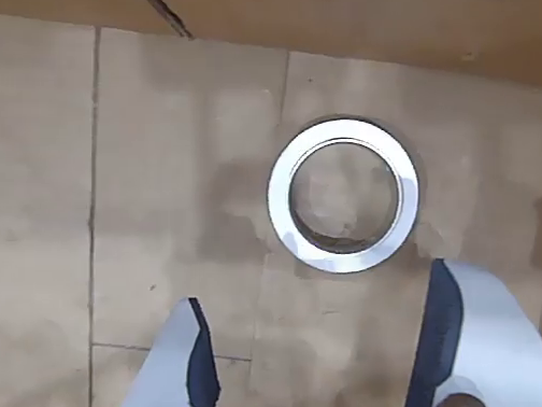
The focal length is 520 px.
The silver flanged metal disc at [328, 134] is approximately 2.1 in in width.
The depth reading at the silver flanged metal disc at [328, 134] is 7.1 in.
